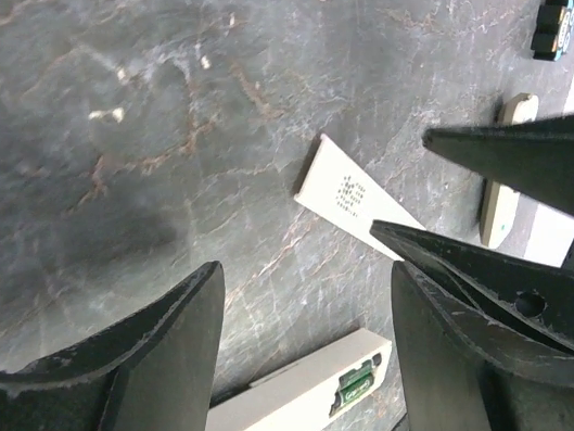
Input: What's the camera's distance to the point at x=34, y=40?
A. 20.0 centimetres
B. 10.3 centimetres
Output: B
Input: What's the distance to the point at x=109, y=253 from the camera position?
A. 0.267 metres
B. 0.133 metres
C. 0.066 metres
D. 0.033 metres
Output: B
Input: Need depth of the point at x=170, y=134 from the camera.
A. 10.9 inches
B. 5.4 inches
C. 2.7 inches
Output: B
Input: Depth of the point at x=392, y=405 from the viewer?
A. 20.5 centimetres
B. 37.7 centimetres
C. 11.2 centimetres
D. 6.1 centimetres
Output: B
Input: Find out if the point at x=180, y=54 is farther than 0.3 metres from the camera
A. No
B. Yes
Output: A
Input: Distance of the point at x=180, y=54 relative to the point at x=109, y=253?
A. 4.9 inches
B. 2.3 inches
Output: B
